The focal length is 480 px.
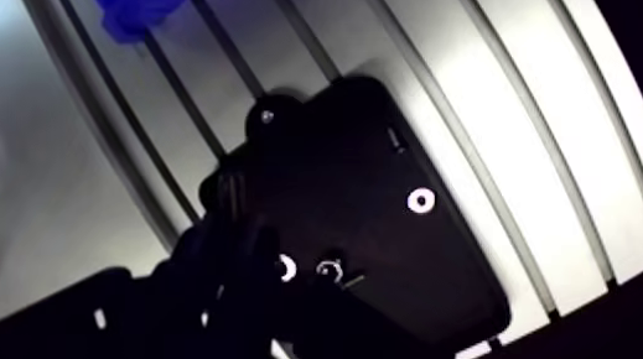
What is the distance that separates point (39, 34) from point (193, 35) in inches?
5.83

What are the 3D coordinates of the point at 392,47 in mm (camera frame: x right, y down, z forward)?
(45, -84, 291)

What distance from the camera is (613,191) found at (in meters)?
0.28

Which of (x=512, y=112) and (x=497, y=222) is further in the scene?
(x=497, y=222)

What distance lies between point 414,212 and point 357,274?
2.41 inches

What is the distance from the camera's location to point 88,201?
36.8 centimetres

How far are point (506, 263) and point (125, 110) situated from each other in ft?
1.01

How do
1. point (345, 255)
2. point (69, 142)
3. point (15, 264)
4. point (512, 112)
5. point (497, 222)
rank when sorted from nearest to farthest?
point (512, 112), point (497, 222), point (345, 255), point (69, 142), point (15, 264)

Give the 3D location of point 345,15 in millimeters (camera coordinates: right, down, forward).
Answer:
(15, -105, 292)

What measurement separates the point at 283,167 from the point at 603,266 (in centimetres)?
24.5

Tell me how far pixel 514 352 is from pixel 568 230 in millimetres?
109

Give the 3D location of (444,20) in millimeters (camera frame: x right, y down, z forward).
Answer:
(77, -100, 278)

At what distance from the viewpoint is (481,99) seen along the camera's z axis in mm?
286

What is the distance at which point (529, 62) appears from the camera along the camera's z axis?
272 millimetres

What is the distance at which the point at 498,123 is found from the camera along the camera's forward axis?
0.29 meters

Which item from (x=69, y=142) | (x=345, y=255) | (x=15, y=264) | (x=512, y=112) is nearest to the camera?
(x=512, y=112)

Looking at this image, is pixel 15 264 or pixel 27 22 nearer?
pixel 27 22

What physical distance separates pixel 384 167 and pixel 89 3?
0.27 metres

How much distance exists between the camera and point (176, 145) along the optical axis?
13.56 inches

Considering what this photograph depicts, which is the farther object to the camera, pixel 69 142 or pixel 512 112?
pixel 69 142

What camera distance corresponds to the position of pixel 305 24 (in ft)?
1.00

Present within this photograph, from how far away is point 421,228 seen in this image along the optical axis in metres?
0.31

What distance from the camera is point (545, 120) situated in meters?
0.28
